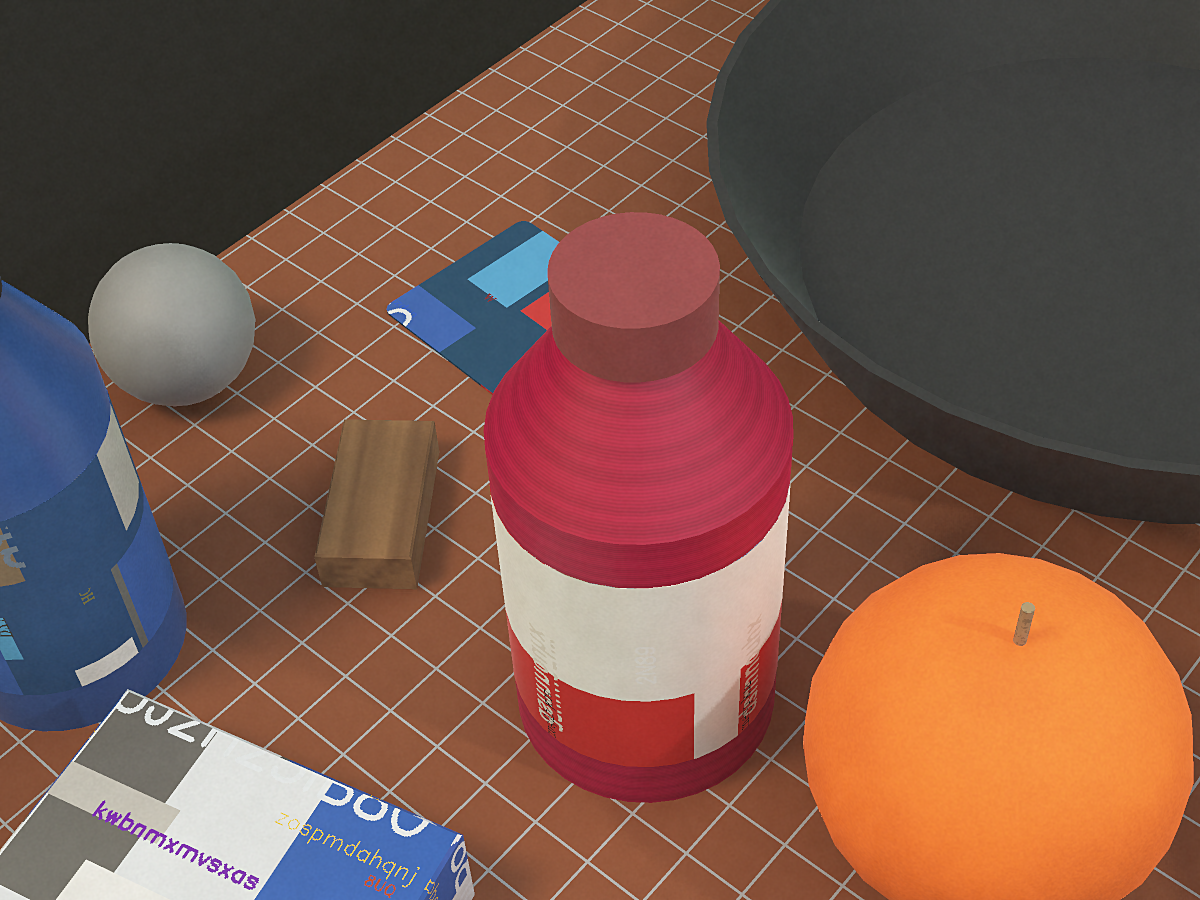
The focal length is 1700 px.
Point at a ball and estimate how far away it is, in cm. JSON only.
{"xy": [171, 324], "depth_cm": 42.7}
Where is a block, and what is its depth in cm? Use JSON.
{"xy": [378, 505], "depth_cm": 41.5}
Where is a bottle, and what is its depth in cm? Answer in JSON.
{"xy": [641, 517], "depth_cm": 30.3}
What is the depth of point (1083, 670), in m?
0.310
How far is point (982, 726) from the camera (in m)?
0.305
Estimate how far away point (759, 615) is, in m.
0.339
